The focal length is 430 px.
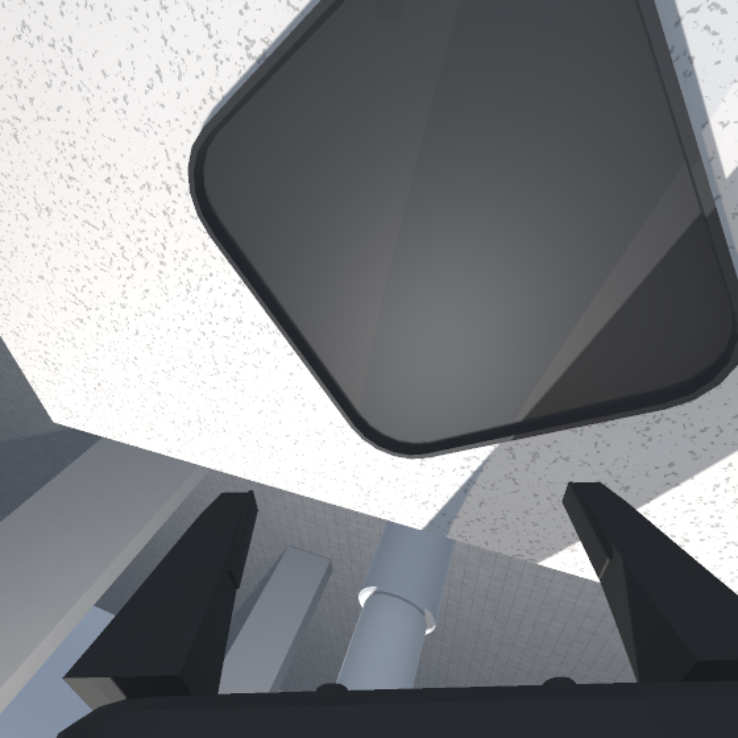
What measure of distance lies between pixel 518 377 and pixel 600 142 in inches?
5.37

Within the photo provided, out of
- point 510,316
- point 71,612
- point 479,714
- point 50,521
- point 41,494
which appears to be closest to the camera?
point 479,714

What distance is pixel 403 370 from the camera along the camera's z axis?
0.309m

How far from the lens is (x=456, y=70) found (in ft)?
0.658

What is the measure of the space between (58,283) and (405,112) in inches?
13.98

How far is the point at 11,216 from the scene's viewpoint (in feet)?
1.210

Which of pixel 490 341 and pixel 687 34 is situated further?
pixel 490 341

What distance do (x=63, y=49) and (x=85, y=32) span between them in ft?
0.075

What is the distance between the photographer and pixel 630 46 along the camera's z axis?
0.176 meters

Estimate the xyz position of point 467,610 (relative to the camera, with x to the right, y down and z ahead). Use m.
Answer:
(0.466, 1.147, 2.058)

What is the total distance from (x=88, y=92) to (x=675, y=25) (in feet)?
1.051

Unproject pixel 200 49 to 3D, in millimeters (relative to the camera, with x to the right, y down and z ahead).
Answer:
(-92, -175, 238)

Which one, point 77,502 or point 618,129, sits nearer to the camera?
point 618,129

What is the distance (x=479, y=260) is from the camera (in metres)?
0.246

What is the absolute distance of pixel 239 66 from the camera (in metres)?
0.236

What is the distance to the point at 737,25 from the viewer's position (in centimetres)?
16.5

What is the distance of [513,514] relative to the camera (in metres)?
0.357
